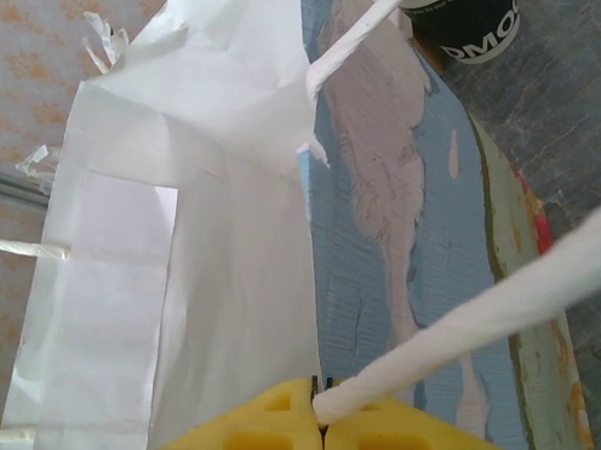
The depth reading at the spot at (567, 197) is 310 mm.
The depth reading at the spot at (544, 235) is 300 mm.
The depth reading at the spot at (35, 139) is 802 mm.
